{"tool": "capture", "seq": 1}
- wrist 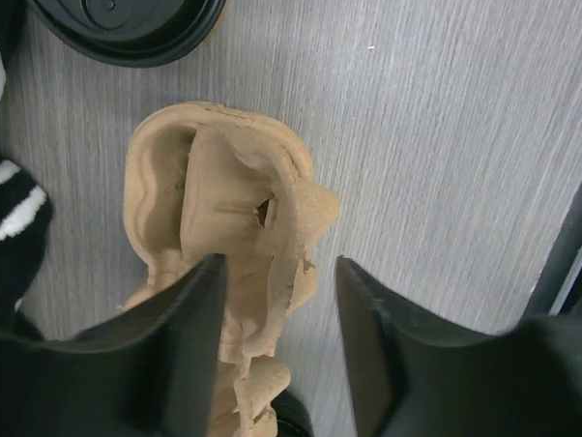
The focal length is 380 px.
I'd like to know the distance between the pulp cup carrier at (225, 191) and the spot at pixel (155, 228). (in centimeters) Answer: 5.3 cm
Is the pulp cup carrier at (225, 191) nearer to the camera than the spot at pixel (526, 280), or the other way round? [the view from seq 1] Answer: the pulp cup carrier at (225, 191)
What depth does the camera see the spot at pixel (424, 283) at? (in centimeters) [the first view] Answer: 30.9 cm
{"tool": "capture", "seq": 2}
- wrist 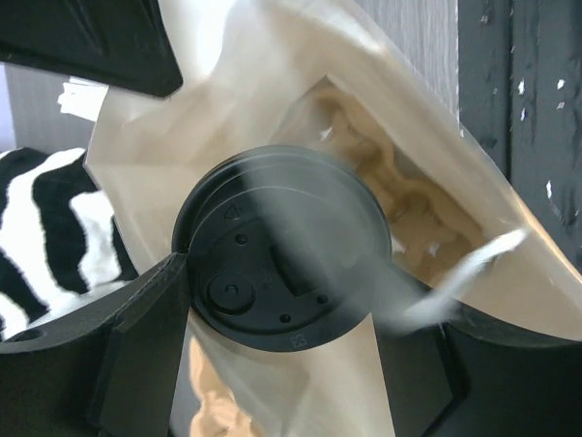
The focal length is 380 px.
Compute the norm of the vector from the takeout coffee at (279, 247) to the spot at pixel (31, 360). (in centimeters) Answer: 9.3 cm
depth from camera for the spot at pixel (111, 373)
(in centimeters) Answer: 7.6 cm
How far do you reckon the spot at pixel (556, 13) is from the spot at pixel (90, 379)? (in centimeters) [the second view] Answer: 40.5 cm
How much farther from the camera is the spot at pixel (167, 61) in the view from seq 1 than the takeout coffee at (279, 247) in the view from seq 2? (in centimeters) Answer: 2.7 cm
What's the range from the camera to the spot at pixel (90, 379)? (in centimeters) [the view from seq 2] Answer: 6.8 cm
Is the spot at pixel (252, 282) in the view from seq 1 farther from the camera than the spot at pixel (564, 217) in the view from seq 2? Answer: no
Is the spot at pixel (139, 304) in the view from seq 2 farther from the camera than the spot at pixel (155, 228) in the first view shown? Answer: no
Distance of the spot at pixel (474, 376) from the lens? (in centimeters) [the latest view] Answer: 6.5 cm
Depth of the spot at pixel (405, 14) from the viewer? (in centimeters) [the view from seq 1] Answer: 23.8 cm
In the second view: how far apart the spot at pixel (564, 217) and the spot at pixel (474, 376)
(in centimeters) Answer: 33.7 cm
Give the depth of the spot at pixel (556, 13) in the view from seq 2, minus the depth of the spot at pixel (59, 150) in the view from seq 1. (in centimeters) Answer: 4.2 cm
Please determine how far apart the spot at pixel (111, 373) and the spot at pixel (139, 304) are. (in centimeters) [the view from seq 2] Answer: 2.0 cm
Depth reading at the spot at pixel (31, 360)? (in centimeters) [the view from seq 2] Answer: 5.2 cm
